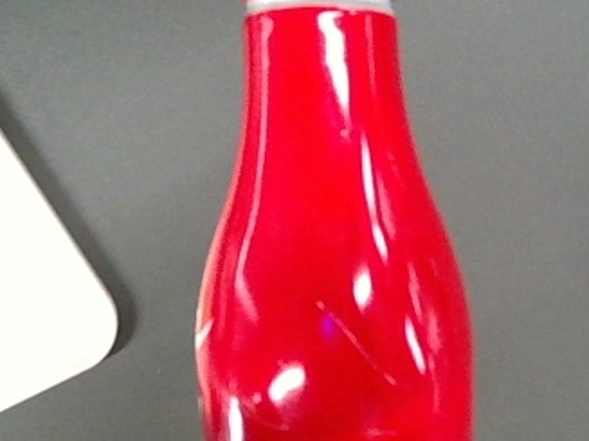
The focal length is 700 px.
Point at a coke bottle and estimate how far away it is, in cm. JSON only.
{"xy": [334, 344], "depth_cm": 10.7}
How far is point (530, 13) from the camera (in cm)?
39.7
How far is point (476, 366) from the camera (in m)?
0.462
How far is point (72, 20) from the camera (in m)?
0.378
